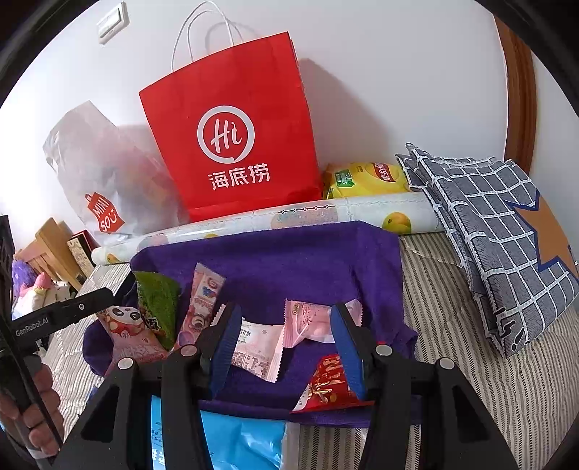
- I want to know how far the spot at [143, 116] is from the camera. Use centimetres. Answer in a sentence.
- It's 31.7 centimetres away.
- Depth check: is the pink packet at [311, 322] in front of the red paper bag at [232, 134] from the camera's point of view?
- Yep.
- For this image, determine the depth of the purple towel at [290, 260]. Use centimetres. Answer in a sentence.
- It's about 26.4 centimetres away.
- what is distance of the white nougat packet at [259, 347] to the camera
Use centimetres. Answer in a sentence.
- Its depth is about 17.3 centimetres.
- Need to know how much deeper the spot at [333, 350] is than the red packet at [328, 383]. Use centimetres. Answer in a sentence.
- The gap is 5.2 centimetres.
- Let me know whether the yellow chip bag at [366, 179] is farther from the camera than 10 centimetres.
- Yep.
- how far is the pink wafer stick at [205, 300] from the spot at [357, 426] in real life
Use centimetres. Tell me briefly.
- approx 18.0 centimetres
